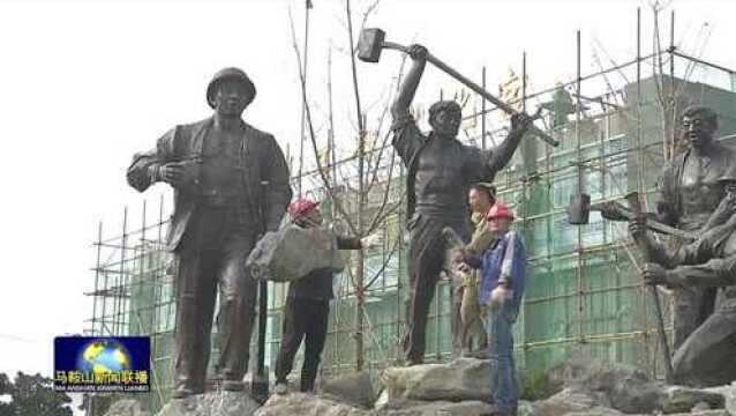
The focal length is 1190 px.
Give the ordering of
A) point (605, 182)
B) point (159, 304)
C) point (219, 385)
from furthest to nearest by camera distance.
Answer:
point (159, 304) > point (605, 182) > point (219, 385)

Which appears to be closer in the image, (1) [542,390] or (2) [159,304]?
(1) [542,390]

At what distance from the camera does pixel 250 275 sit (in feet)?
28.3

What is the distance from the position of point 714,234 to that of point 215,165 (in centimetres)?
368

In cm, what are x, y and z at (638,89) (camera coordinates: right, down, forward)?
(434, -190, 1909)

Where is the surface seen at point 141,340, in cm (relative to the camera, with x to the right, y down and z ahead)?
(-259, 151, 1360)

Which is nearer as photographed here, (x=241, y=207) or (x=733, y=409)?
(x=733, y=409)

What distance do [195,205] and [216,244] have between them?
34 centimetres

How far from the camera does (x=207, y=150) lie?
9.07 meters

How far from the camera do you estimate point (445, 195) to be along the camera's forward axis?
8914 mm

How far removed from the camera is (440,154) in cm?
902

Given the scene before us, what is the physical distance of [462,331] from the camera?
8461 mm

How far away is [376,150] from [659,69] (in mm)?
4418

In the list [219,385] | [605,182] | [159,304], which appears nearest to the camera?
[219,385]

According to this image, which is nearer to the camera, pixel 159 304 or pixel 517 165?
pixel 517 165

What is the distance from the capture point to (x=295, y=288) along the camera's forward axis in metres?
8.55

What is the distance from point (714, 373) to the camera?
7.91 metres

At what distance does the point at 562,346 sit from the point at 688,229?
11.3 m

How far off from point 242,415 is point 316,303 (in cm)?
96

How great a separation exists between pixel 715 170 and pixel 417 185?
7.20 ft

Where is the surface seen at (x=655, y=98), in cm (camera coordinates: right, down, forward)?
(461, -174, 1906)

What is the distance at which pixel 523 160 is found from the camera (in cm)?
2142

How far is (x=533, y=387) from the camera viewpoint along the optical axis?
8867 mm
